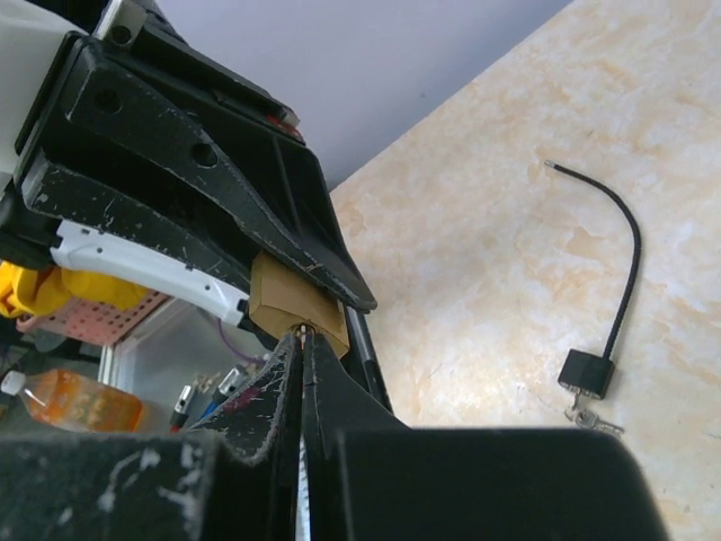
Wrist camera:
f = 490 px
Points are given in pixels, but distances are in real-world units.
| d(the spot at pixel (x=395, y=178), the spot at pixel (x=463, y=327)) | 0.266 m |
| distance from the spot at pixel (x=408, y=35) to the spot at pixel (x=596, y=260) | 0.411 m |
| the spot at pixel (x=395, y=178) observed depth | 0.692 m |
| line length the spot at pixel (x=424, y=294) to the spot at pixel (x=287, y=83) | 0.361 m |
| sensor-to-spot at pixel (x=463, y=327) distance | 0.512 m |
